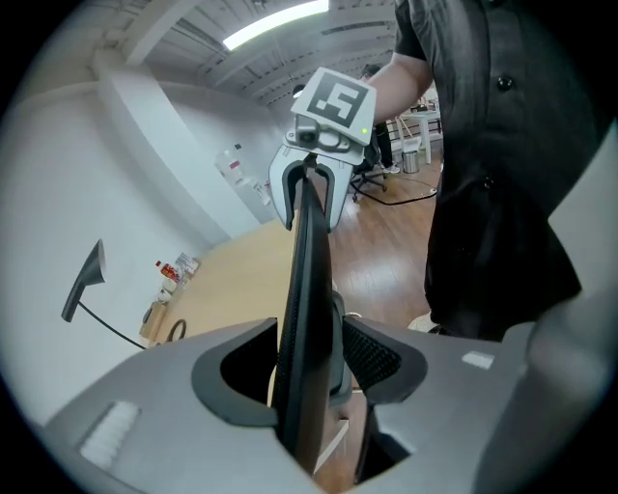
**Question:** How far from the camera would you say the surface at <224, 238> is in m?
**Answer:** From the lens, the surface at <224, 238> is about 1.243 m away.

**Question:** Check: the surface at <190, 239> nearer than 0.5 m to camera?
**Answer:** No

**Question:** Which is farther from the spot the photo was taken from, the surface at <258, 251> or the surface at <193, 270>?
**Answer:** Of the surface at <258, 251> and the surface at <193, 270>, the more remote from the camera is the surface at <193, 270>.

**Question:** distance from camera to the surface at <210, 310> in m?
**Answer:** Seen from the camera, the surface at <210, 310> lies at a depth of 0.463 m.

